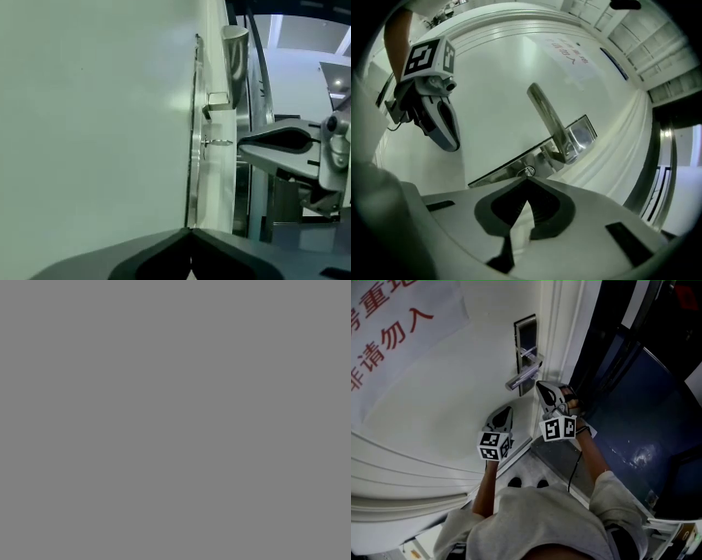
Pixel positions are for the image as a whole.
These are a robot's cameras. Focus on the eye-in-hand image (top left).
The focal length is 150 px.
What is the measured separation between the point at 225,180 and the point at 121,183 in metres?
0.240

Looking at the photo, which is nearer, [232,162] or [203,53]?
[203,53]

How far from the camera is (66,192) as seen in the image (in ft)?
0.163

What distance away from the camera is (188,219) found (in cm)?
16.6

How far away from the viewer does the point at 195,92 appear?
0.208 metres

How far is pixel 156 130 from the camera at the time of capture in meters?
0.118

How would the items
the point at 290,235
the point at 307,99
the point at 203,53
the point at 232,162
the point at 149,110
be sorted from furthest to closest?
the point at 307,99, the point at 290,235, the point at 232,162, the point at 203,53, the point at 149,110

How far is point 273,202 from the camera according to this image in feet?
1.539

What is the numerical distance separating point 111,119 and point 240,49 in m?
0.122

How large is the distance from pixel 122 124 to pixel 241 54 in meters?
0.122

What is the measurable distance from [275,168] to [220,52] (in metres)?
0.314

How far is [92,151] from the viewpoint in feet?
0.209

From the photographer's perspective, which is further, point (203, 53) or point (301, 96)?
point (301, 96)

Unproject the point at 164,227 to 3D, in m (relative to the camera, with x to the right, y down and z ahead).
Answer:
(-0.011, 0.081, 0.122)

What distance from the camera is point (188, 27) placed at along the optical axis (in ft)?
0.639

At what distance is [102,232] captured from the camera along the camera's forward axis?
63mm

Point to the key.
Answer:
[219,142]

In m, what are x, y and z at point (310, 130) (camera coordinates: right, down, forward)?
(0.166, -0.015, 0.140)
